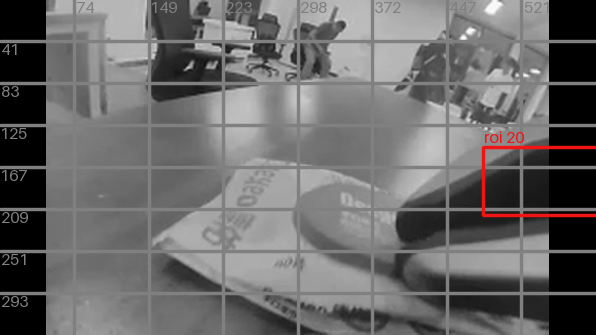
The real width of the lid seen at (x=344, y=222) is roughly 48 millimetres.
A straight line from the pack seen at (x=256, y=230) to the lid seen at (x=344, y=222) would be 40 millimetres long.
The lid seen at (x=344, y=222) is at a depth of 128 millimetres.
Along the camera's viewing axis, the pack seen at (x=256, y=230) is 130 millimetres out.
